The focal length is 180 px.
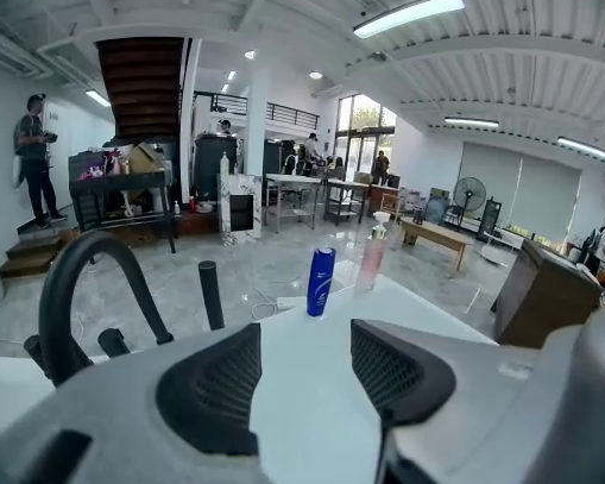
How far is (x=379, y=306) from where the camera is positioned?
509 mm

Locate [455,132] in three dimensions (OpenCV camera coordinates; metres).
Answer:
(4.426, -3.119, 3.720)

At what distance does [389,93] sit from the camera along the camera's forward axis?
300.5 cm

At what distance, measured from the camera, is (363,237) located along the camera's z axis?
2.803m

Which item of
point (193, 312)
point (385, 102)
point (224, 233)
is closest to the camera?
point (193, 312)

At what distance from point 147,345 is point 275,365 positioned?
967 millimetres

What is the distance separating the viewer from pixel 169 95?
6.879 ft

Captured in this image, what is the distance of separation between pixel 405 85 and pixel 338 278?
12.532ft

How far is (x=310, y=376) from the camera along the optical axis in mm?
327

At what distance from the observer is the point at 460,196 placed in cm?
370.3

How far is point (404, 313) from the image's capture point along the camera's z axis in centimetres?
49.4

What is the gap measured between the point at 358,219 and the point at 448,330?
11.825ft

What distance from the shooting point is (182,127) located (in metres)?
1.789

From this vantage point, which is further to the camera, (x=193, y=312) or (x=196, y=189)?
(x=196, y=189)

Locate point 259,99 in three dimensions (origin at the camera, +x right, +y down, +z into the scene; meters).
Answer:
(-0.557, -1.865, 1.931)

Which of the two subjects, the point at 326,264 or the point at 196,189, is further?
the point at 196,189

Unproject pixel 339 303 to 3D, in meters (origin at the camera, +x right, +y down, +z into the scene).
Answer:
(0.105, 0.177, 0.493)

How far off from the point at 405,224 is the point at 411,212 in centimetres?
343.3

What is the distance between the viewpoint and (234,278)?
145.8 centimetres

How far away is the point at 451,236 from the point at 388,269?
2.997 feet

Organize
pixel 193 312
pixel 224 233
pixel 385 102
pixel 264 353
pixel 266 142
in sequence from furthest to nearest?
pixel 385 102 > pixel 266 142 > pixel 224 233 > pixel 193 312 > pixel 264 353

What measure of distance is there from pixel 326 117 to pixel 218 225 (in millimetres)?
6577

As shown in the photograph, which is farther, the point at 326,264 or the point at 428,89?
the point at 428,89
